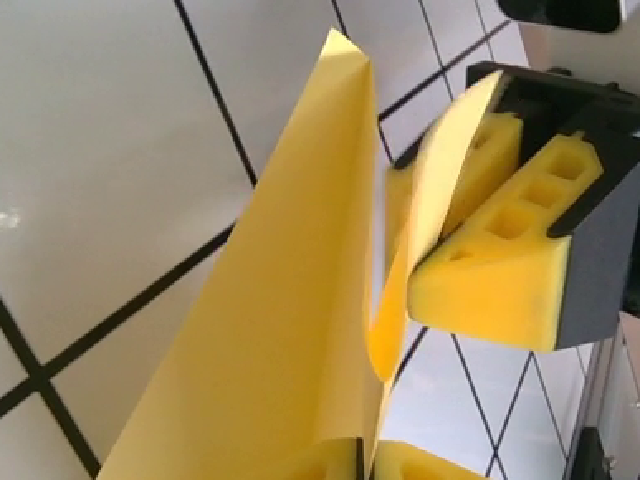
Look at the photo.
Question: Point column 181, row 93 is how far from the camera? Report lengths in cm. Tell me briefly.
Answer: Point column 181, row 93 has a depth from the camera of 20.7 centimetres.

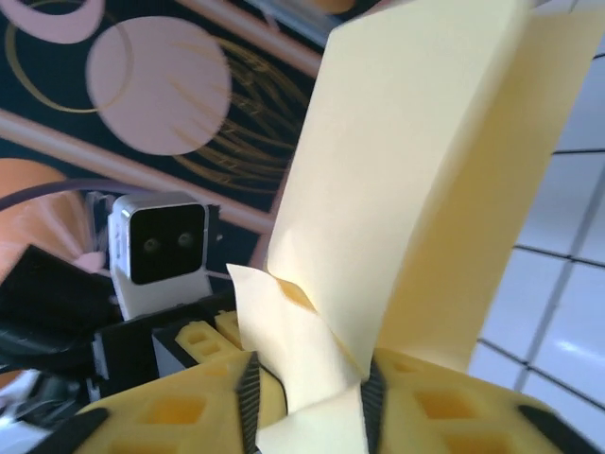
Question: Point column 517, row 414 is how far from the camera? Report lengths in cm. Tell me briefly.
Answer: Point column 517, row 414 has a depth from the camera of 5.9 centimetres.

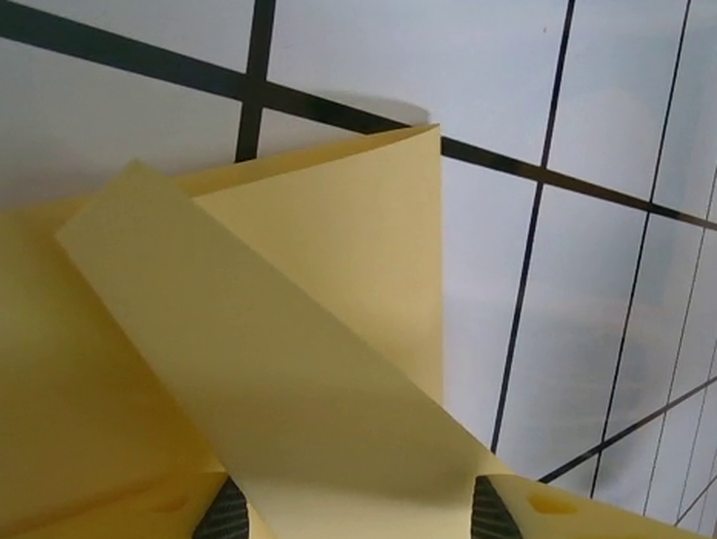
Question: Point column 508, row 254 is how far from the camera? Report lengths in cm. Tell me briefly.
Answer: Point column 508, row 254 has a depth from the camera of 16.0 centimetres.

